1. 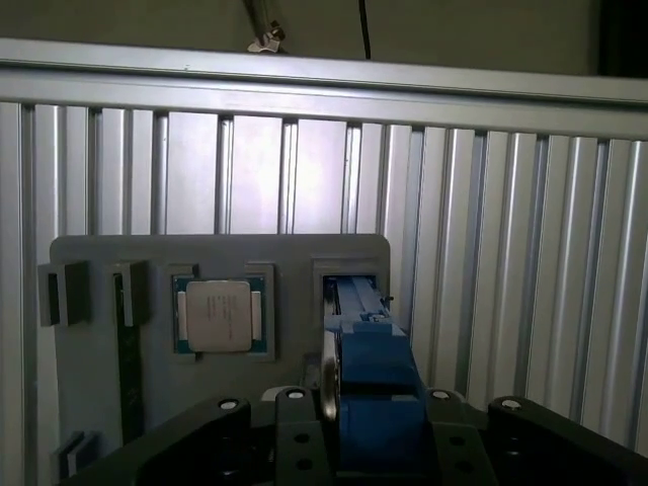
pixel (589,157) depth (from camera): 10.0 in
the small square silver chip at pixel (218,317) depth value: 9.2 in
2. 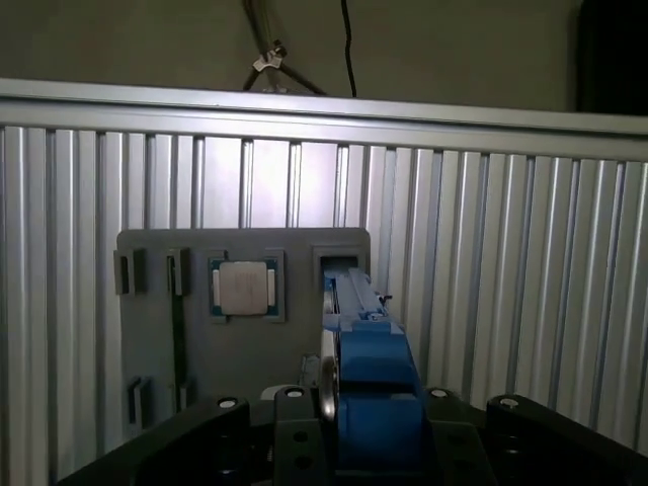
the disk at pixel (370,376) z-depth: 4.4 in
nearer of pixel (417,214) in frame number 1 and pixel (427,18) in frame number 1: Pixel (417,214) in frame number 1
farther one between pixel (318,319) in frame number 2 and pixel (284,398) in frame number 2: Pixel (318,319) in frame number 2
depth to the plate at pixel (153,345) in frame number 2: 13.1 in
